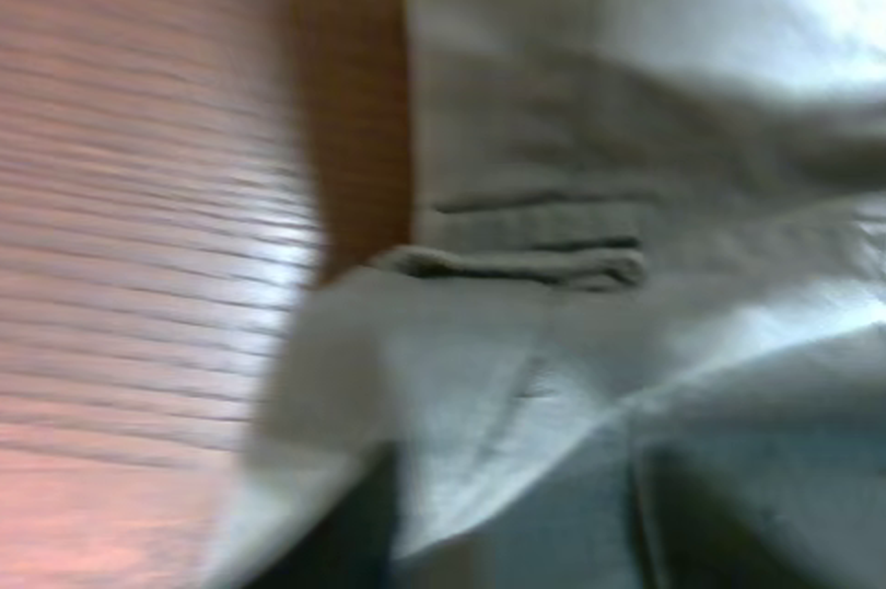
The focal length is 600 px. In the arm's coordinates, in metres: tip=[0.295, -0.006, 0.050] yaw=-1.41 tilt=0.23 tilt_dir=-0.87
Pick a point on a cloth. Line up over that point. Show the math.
Cloth: pixel (682, 103)
Where the gripper would land: (479, 311)
Offset right in the image ≈ 0.045 m
Offset up in the image ≈ 0.052 m
Image right, in the arm's axes = (cos(yaw), sin(yaw)) = (cos(-1.41), sin(-1.41)) = (0.160, -0.987)
Image up, in the arm's axes = (-sin(yaw), cos(yaw)) = (0.987, 0.160)
Move = offset right × image right + offset up × image up = 0.045 × (0.160, -0.987) + 0.052 × (0.987, 0.160) = (0.059, -0.036) m
Target = tip + move = (0.295, -0.006) + (0.059, -0.036) = (0.354, -0.042) m
Length of the move = √(0.059² + (-0.036)²) = 0.069 m
Lined up before the move (within 0.02 m)? 0.069 ≥ 0.02, so no
